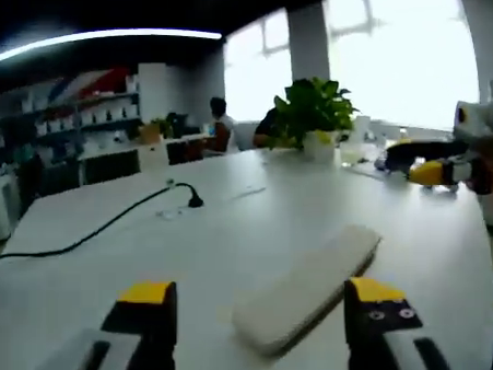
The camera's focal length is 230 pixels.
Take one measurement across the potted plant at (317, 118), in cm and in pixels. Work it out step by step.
Actual span ≈ 35.3 cm
Edge pixels: (277, 112), (352, 125)
Span in the image = √((352 - 277)² + (125 - 112)²) = 76 px
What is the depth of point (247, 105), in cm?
368.8
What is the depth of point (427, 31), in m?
1.492
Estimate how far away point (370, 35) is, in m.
1.988
